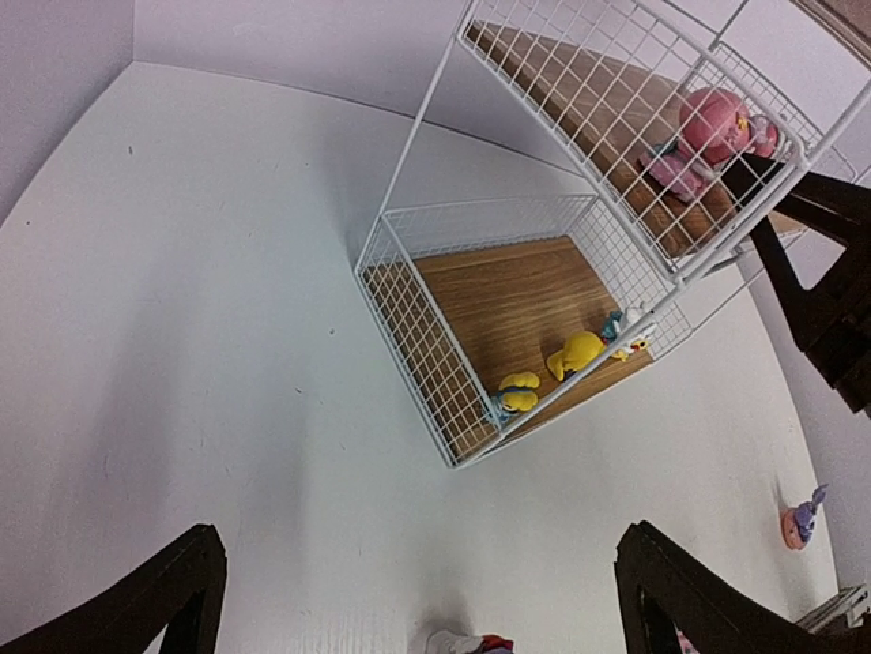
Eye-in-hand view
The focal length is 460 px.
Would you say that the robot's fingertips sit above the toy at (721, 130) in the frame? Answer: No.
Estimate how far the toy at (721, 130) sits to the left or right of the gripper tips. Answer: Roughly 12.5 centimetres right.
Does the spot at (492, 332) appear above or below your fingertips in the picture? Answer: The spot at (492, 332) appears above the fingertips in the picture.
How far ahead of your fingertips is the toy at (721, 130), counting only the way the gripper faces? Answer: Roughly 11.3 centimetres ahead of the tips.
